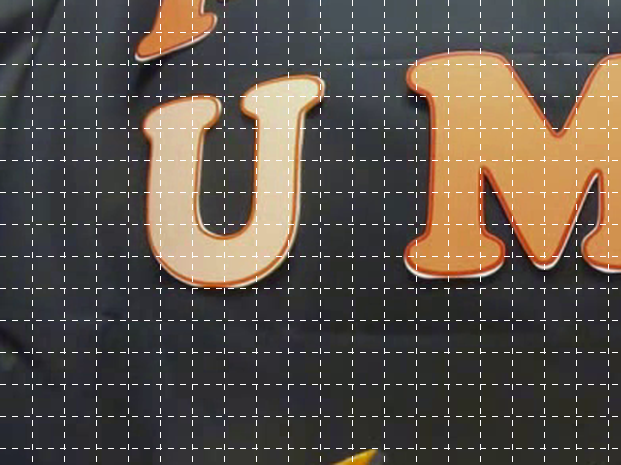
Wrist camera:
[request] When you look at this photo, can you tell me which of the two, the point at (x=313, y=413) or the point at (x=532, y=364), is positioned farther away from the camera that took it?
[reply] The point at (x=313, y=413).
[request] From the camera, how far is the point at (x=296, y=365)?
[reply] 0.628m.
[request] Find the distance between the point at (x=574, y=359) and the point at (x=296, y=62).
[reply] 0.571m.
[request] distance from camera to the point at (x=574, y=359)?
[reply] 0.508m.
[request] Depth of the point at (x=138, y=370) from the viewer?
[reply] 0.717m.
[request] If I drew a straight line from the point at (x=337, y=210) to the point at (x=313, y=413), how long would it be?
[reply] 0.291m.
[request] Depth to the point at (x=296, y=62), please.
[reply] 0.680m.
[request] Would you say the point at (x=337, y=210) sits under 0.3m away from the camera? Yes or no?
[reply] No.
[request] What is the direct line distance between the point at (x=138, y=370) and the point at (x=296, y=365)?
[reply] 0.267m.
